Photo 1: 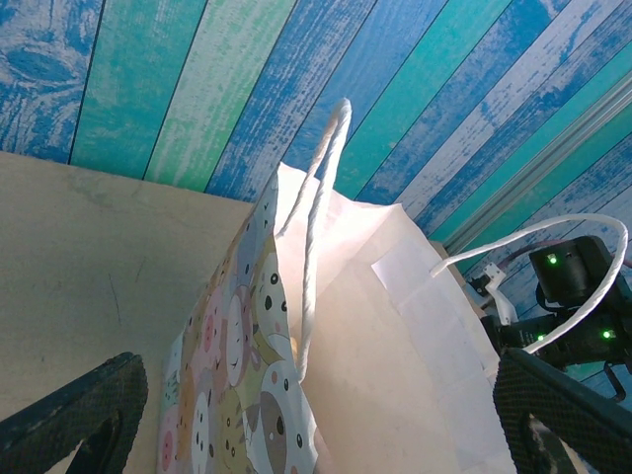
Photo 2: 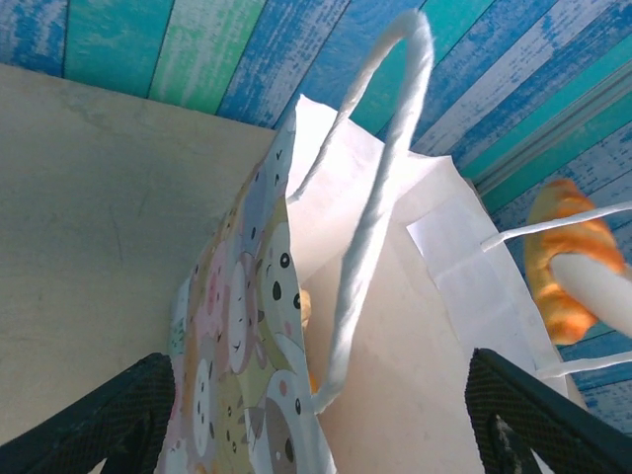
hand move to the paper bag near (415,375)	Right by 6.2 cm; down by 12.2 cm; forward by 11.3 cm
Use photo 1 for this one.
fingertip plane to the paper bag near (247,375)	6.3 cm
